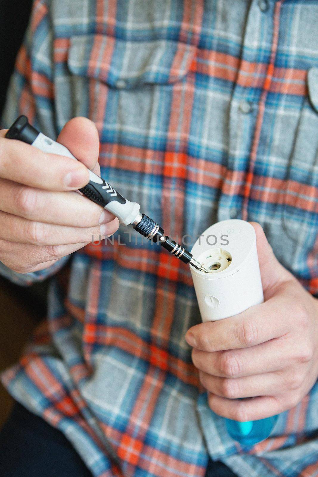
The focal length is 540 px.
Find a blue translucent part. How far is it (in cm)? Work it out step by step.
Pixel: (251, 430)
Opposite edges: (229, 433), (273, 427)
Size in pixels = √((273 − 229)² + (433 − 427)²) = 44 px
Actual size ≈ 3.6 cm
Distance = focal length × actual size / size in pixels = 540 × 3.6 / 44 = 44.2 cm
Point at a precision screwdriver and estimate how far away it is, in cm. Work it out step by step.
Pixel: (105, 194)
Opposite edges: (14, 122), (207, 273)
Size in pixels = √((207 − 14)² + (273 − 122)²) = 245 px
Actual size ≈ 17.0 cm
Distance = focal length × actual size / size in pixels = 540 × 17.0 / 245 = 37.5 cm
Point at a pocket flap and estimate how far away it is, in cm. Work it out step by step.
Pixel: (128, 60)
Opposite edges: (68, 57), (190, 64)
Size in pixels = √((190 − 68)² + (64 − 57)²) = 122 px
Actual size ≈ 11.1 cm
Distance = focal length × actual size / size in pixels = 540 × 11.1 / 122 = 49.1 cm
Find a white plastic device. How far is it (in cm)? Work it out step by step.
Pixel: (227, 270)
Opposite edges: (222, 318), (230, 220)
Size in pixels = √((230 − 222)² + (318 − 220)²) = 98 px
Actual size ≈ 7.0 cm
Distance = focal length × actual size / size in pixels = 540 × 7.0 / 98 = 38.6 cm
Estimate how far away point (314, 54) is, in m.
0.44
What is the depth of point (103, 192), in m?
0.37
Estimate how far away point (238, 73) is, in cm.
45.6
